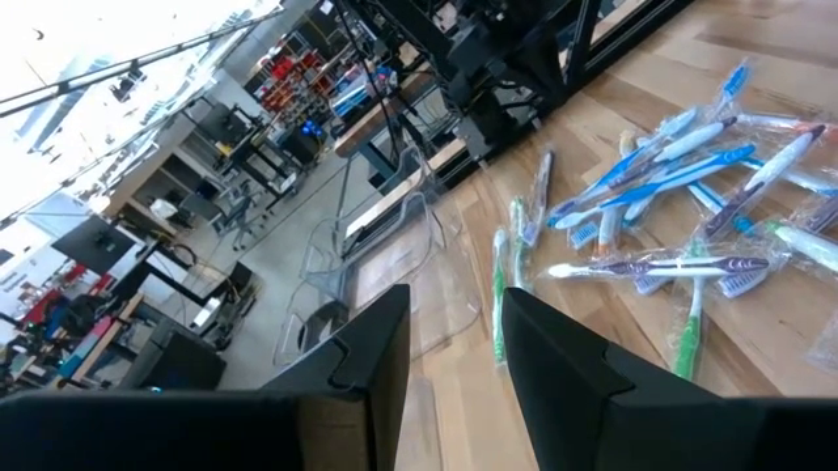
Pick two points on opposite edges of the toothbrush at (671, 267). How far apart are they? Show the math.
Real size ≈ 18.2 cm
Edge pixels: (547, 273), (767, 263)
Size in pixels = √((767 - 547)² + (273 - 263)²) = 220 px
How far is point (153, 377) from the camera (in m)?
3.099
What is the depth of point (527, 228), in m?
0.514
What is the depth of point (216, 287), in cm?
460.8
